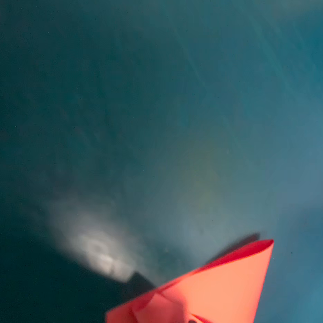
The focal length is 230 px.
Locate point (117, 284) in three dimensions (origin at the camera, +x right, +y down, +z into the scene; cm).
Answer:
(-1.3, 3.4, 6.7)

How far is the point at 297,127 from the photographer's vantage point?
4.53 inches

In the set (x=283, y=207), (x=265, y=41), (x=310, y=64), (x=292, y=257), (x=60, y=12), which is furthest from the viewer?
(x=292, y=257)

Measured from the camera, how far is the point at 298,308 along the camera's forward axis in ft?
0.70

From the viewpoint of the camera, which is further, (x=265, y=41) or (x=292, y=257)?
(x=292, y=257)

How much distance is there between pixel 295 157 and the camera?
12.3 cm

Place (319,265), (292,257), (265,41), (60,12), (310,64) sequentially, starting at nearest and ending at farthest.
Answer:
1. (60,12)
2. (265,41)
3. (310,64)
4. (292,257)
5. (319,265)

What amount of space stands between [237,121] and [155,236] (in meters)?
0.05

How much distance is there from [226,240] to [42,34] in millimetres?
91

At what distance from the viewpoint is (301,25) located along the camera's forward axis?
3.77 inches

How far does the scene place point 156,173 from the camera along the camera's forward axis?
68 mm

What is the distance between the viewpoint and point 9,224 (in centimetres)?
4.9

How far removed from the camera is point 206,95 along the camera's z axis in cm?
7.3

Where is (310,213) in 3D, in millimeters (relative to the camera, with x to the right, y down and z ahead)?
(114, 37, 163)

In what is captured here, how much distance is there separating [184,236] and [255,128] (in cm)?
4.9

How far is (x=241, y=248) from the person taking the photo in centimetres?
10.7

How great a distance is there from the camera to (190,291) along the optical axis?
85mm

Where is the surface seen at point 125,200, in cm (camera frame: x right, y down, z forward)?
(-0.9, 1.0, 6.4)

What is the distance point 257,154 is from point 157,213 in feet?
0.18

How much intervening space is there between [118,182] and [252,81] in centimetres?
6.0

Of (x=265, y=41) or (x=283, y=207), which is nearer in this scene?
(x=265, y=41)

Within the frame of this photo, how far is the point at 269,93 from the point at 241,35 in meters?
0.03

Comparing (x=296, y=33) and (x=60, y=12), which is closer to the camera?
(x=60, y=12)
